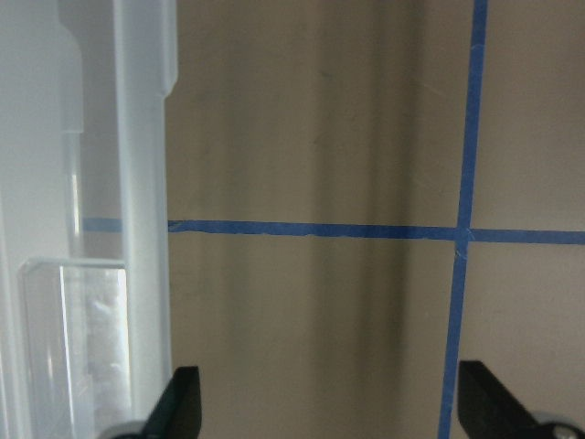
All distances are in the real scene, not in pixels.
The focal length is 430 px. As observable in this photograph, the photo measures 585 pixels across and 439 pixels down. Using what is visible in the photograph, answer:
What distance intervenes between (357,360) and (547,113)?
0.23m

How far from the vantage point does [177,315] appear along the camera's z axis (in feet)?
1.10

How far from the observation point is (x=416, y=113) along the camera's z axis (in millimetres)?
308

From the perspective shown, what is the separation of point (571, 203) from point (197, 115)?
28.5cm

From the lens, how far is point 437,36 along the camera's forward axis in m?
0.30

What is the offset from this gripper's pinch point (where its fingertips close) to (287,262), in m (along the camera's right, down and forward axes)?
(-0.017, -0.024, 0.168)

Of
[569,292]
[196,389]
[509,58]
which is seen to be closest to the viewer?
[196,389]

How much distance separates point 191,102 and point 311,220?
4.87 inches

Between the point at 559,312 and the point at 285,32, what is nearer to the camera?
the point at 285,32

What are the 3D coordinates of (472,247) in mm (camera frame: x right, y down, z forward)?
(135, 21, 322)

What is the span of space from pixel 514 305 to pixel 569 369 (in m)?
0.07

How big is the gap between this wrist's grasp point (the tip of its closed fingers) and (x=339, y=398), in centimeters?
20.5

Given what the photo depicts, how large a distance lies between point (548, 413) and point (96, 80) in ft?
1.43

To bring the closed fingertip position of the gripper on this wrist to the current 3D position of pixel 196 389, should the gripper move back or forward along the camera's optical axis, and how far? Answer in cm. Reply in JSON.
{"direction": "back", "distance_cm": 1.9}

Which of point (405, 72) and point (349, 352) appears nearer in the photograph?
point (405, 72)

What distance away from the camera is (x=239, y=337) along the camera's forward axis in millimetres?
338

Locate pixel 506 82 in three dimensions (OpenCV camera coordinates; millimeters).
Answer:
(152, -98, 303)

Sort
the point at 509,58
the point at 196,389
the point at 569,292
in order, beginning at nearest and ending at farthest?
the point at 196,389
the point at 509,58
the point at 569,292

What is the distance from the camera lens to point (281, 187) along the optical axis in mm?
319

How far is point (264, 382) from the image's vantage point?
0.34 metres

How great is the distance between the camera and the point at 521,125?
1.009 feet

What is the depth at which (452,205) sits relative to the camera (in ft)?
1.04

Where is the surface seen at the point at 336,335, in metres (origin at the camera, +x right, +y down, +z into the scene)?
(0.033, 0.091, 0.336)

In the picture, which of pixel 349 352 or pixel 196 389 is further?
pixel 349 352

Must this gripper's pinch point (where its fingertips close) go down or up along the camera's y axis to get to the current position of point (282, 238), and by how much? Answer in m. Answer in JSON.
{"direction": "up", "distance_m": 0.043}

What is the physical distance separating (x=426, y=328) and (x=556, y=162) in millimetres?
157

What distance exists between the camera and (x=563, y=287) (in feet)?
1.07
